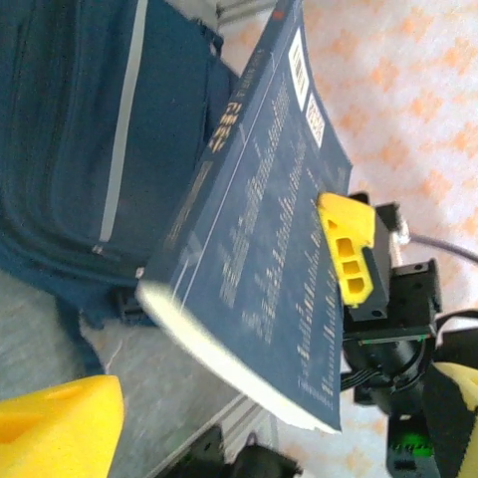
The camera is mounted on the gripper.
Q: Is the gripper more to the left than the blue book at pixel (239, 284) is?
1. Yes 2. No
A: 2
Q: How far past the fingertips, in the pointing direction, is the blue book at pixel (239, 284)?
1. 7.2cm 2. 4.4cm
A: 2
